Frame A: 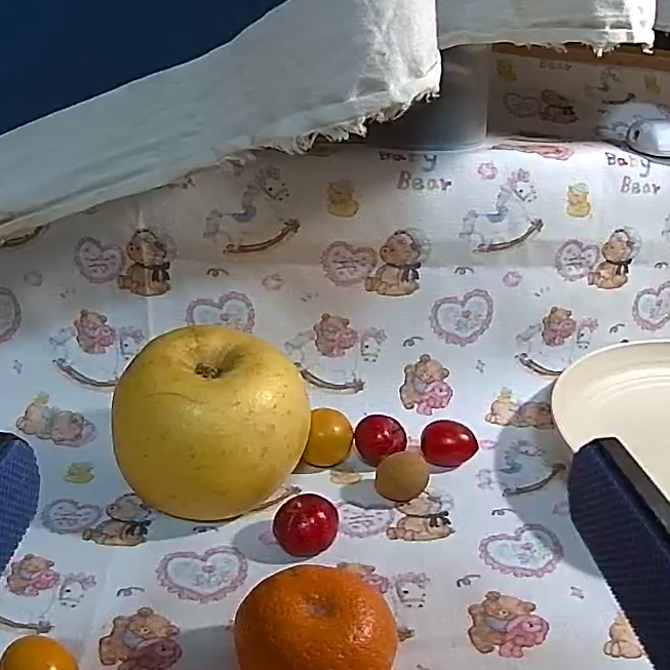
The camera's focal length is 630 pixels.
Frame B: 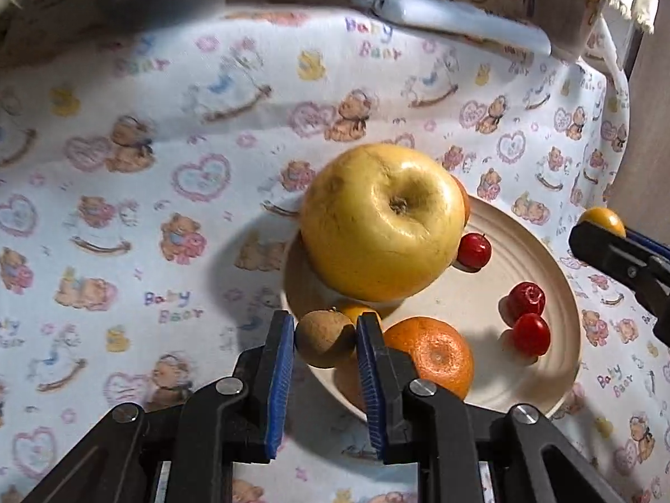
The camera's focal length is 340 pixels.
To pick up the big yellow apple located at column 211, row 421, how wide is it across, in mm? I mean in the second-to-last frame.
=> 83 mm
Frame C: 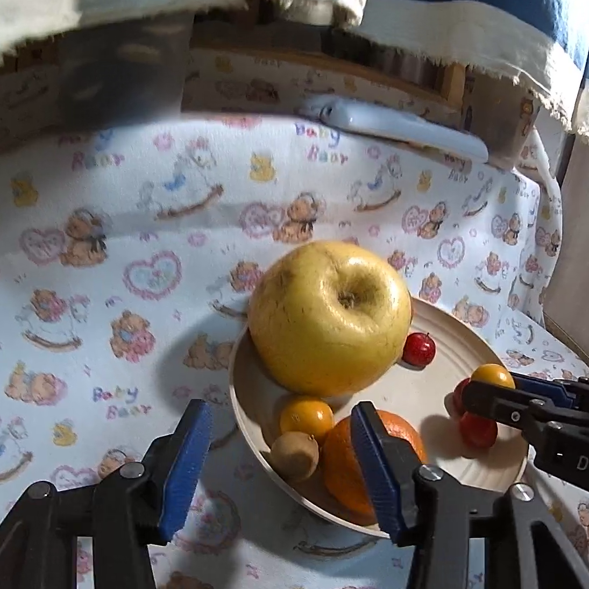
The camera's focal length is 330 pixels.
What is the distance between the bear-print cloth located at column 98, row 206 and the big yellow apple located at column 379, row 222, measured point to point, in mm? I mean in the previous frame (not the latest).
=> 163 mm
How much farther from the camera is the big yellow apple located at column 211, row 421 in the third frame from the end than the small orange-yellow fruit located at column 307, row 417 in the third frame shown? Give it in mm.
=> 78 mm
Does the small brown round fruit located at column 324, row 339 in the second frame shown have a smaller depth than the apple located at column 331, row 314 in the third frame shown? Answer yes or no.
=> yes
